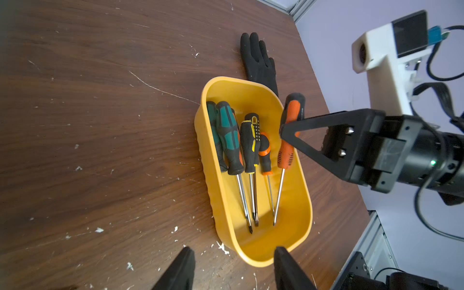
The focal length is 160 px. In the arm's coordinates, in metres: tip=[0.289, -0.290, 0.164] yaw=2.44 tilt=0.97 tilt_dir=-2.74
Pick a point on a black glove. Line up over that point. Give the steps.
Black glove: pixel (258, 60)
Going straight down, the gripper lands at: (170, 234)
Offset right in the picture ~ 0.147 m
Offset up in the picture ~ 0.340 m
Picture right, in the arm's axes = (cos(yaw), sin(yaw)) = (cos(2.44), sin(2.44)) = (-0.764, 0.645)
Picture up, in the arm's axes = (-sin(yaw), cos(yaw)) = (-0.645, -0.764)
Move = offset right * picture right + offset up * picture up = 0.147 * (-0.764, 0.645) + 0.340 * (-0.645, -0.764) = (-0.332, -0.165) m
Target = tip + move = (0.289, -0.290) + (-0.332, -0.165) = (-0.043, -0.455) m
Length of the move = sqrt((-0.332)**2 + (-0.165)**2) = 0.371 m
Already lined up (within 0.02 m)? 0.371 >= 0.02, so no
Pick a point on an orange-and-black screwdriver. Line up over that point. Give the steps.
Orange-and-black screwdriver: pixel (286, 150)
Going straight down, the gripper lands at: (170, 234)
Offset right in the picture ~ 0.101 m
Offset up in the picture ~ 0.090 m
Picture right, in the arm's axes = (cos(yaw), sin(yaw)) = (cos(2.44), sin(2.44)) = (-0.764, 0.645)
Picture up, in the arm's axes = (-sin(yaw), cos(yaw)) = (-0.645, -0.764)
Move = offset right * picture right + offset up * picture up = 0.101 * (-0.764, 0.645) + 0.090 * (-0.645, -0.764) = (-0.135, -0.004) m
Target = tip + move = (0.289, -0.290) + (-0.135, -0.004) = (0.154, -0.294) m
Length of the move = sqrt((-0.135)**2 + (-0.004)**2) = 0.135 m
Already lined up (within 0.02 m)? 0.135 >= 0.02, so no
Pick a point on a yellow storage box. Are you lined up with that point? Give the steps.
Yellow storage box: pixel (209, 163)
Going straight down, the gripper lands at: (170, 234)
Offset right in the picture ~ 0.027 m
Offset up in the picture ~ 0.081 m
Picture right, in the arm's axes = (cos(yaw), sin(yaw)) = (cos(2.44), sin(2.44)) = (-0.764, 0.645)
Picture up, in the arm's axes = (-sin(yaw), cos(yaw)) = (-0.645, -0.764)
Move = offset right * picture right + offset up * picture up = 0.027 * (-0.764, 0.645) + 0.081 * (-0.645, -0.764) = (-0.073, -0.044) m
Target = tip + move = (0.289, -0.290) + (-0.073, -0.044) = (0.216, -0.334) m
Length of the move = sqrt((-0.073)**2 + (-0.044)**2) = 0.085 m
Lined up (within 0.02 m)? 0.085 >= 0.02, so no
